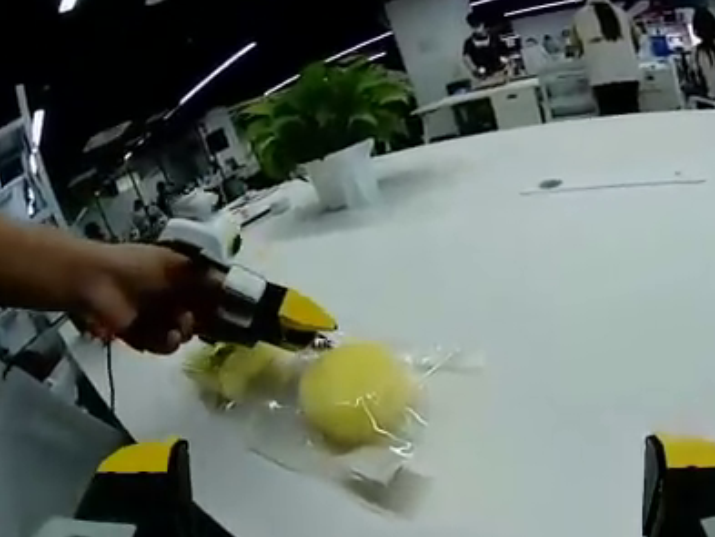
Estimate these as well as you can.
(1) Is point (244, 366) or point (352, 412) the nearer one?
Solution: point (352, 412)
(2) Depth check: is point (113, 230) in front of point (663, 443) from the camera's point of view?
Solution: no
(3) Quick one: depth of point (641, 122), in centimetres?
Solution: 68.8 centimetres
(4) Range to point (95, 317), in centimetres?
Solution: 26.8 centimetres
(5) From the camera's point of view, is point (604, 344) more than 50 centimetres away?
Solution: no
(6) What distance separates point (244, 366) from point (95, 317), in centimetres?
Solution: 16.2 centimetres
